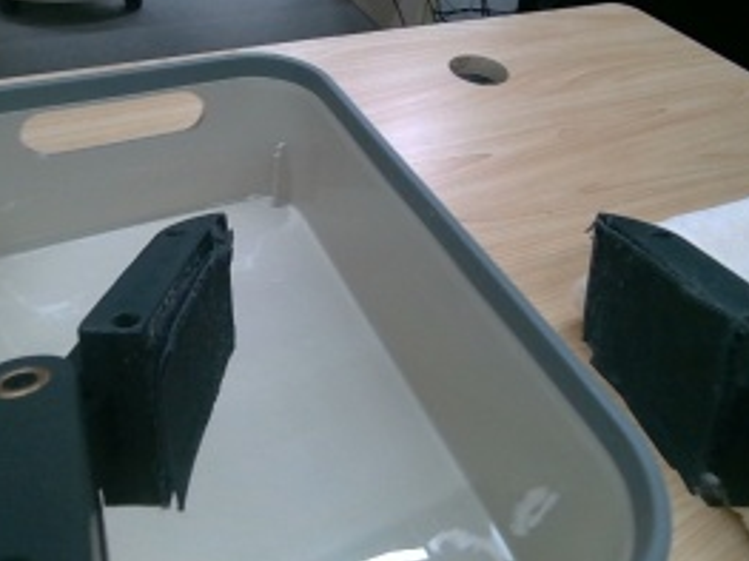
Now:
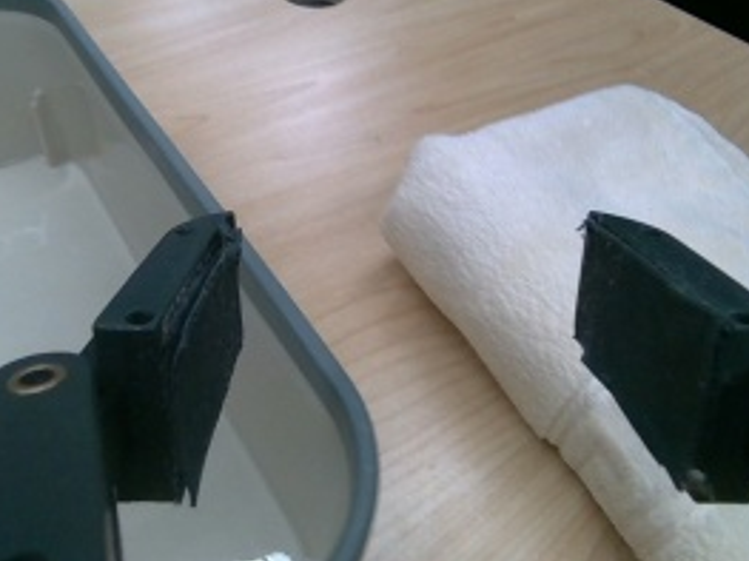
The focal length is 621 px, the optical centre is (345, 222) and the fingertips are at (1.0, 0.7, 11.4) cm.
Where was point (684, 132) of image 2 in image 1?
out of view
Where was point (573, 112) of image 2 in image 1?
out of view
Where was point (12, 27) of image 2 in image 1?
[279, 91]
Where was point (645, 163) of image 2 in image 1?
out of view
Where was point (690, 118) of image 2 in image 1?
out of view
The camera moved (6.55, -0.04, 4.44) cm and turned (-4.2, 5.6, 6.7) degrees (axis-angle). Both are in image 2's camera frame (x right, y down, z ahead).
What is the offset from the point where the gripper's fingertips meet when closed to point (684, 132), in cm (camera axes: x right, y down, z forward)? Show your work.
Same point in image 1: out of view, so can't triangulate
Depth ≈ 28.4 cm
Right of the camera ≈ 15.7 cm
Down from the camera ≈ -4.2 cm
From the fingertips = (right, down, depth) − fingertips = (15.7, -4.2, 28.4) − (1.0, 0.7, 11.4) = (14.7, -4.9, 17.0) cm
Between the fingers? no
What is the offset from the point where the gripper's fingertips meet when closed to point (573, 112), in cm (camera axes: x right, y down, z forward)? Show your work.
Same point in image 1: out of view, so can't triangulate
Depth ≈ 27.7 cm
Right of the camera = (x − centre x) × depth / focal length = (573 − 345) × 27.7 / 621 = 10.2 cm
Down from the camera = (y − centre y) × depth / focal length = (112 − 222) × 27.7 / 621 = -4.9 cm
From the fingertips = (right, down, depth) − fingertips = (10.2, -4.9, 27.7) − (1.0, 0.7, 11.4) = (9.2, -5.6, 16.3) cm
Between the fingers? no
